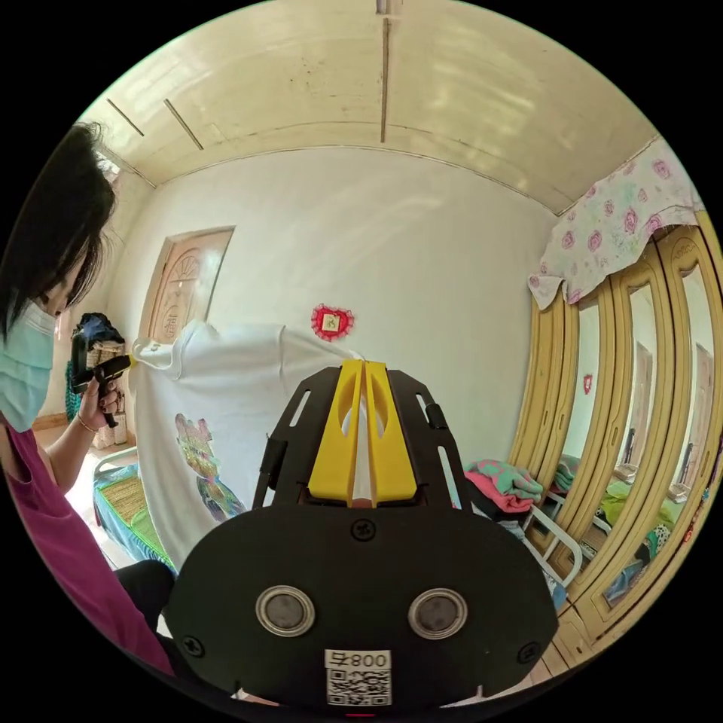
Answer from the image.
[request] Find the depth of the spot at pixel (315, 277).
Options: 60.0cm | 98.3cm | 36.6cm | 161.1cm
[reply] 161.1cm
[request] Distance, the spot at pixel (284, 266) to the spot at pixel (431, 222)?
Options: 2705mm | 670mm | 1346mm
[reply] 1346mm
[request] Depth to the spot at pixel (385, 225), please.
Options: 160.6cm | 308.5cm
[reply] 160.6cm
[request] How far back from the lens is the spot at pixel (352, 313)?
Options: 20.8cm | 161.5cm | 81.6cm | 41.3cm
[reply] 161.5cm
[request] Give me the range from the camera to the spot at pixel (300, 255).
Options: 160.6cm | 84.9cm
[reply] 160.6cm
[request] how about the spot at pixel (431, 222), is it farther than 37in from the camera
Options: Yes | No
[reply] Yes
